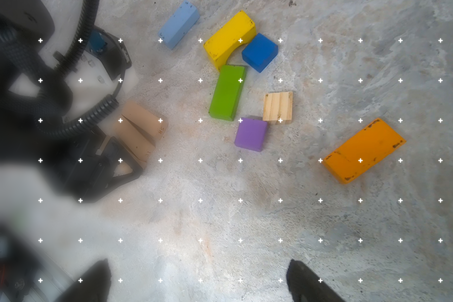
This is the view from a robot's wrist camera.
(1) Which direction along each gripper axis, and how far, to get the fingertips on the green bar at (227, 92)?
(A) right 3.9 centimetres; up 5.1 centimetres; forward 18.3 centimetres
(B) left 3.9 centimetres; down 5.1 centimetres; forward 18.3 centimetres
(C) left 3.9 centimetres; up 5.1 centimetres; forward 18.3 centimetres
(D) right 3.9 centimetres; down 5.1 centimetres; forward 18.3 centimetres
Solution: A
